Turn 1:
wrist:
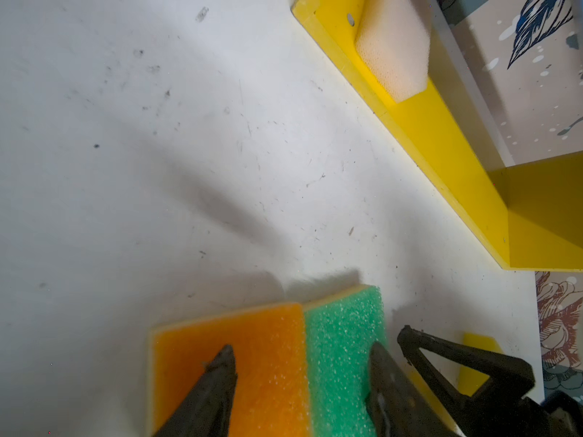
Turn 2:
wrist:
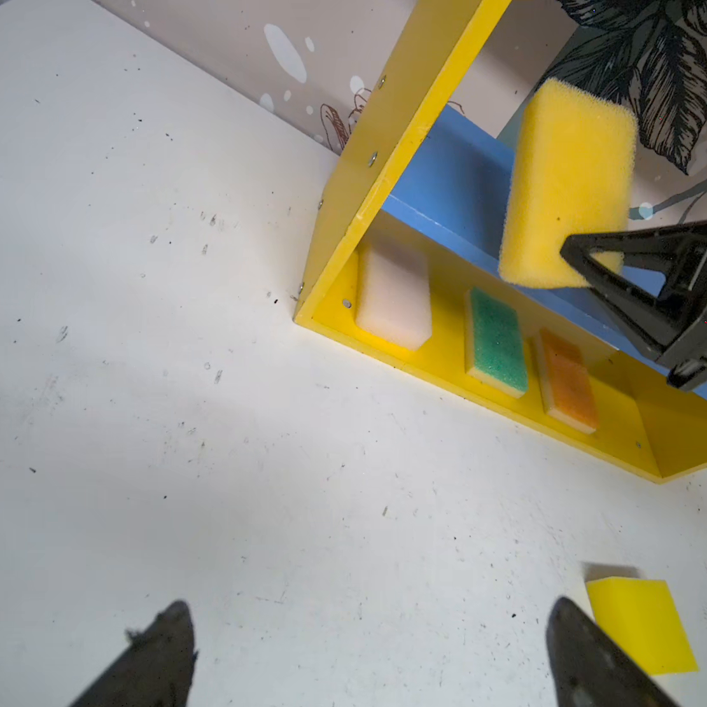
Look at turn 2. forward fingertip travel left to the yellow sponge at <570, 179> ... 9.0in
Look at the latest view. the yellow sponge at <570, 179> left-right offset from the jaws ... right 5.1in
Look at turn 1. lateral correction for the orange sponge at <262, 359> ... left
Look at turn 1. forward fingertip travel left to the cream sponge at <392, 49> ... 7.1in
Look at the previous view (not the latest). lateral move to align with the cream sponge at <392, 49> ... right 3.1in
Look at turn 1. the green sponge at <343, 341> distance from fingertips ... 2.5in
